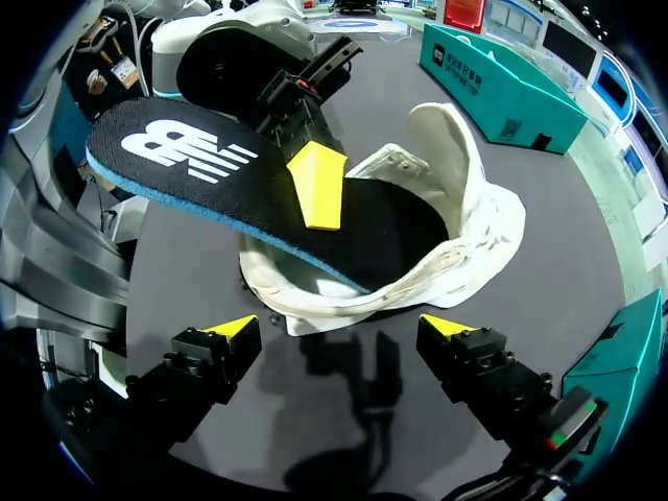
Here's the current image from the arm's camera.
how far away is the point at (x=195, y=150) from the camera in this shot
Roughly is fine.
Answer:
approximately 69 millimeters
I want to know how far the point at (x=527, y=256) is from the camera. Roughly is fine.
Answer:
approximately 211 millimeters
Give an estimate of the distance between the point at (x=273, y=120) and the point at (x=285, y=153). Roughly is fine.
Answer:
approximately 42 millimeters
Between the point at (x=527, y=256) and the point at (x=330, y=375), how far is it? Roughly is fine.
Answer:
approximately 278 millimeters
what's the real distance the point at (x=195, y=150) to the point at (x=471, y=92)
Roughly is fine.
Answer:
approximately 458 millimeters
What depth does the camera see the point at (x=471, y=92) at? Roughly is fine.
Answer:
approximately 297 millimeters
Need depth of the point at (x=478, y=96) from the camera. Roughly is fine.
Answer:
approximately 280 millimeters
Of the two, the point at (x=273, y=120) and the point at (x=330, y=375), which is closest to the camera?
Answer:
the point at (x=273, y=120)
